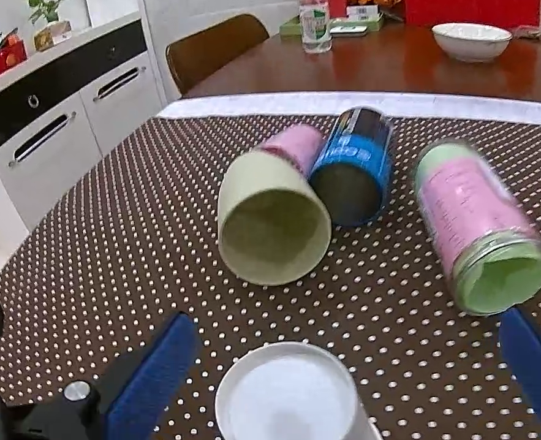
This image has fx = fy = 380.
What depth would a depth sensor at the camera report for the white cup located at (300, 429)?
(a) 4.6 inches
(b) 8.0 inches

a

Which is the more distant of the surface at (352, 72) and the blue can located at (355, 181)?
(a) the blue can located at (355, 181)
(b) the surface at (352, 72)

b

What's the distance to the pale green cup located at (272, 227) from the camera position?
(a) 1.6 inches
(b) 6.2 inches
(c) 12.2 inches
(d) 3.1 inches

c

